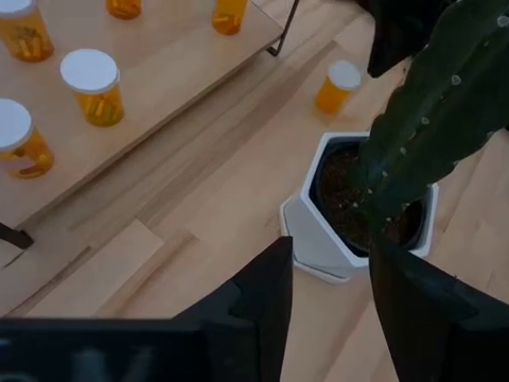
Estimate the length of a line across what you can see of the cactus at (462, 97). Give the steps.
Real span ≈ 6.9 cm
Opposite edges: (413, 57), (500, 128)
Span in pixels = √((500 - 413)² + (128 - 57)²) = 112 px
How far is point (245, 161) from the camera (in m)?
0.443
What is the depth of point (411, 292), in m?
0.075
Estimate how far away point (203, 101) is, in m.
0.453
